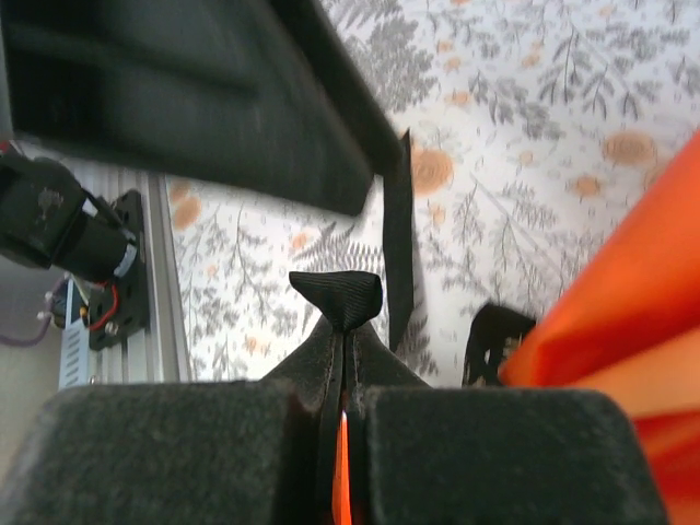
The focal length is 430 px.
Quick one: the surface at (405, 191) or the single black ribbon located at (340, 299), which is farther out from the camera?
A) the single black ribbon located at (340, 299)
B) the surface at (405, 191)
B
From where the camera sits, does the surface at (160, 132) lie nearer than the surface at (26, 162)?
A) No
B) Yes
B
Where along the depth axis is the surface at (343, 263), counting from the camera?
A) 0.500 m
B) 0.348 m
B
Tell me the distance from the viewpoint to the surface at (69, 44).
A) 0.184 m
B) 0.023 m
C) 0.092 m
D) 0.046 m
C
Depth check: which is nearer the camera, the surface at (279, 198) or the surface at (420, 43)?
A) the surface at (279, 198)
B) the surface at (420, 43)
A
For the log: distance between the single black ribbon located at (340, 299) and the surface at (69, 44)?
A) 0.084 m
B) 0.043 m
A
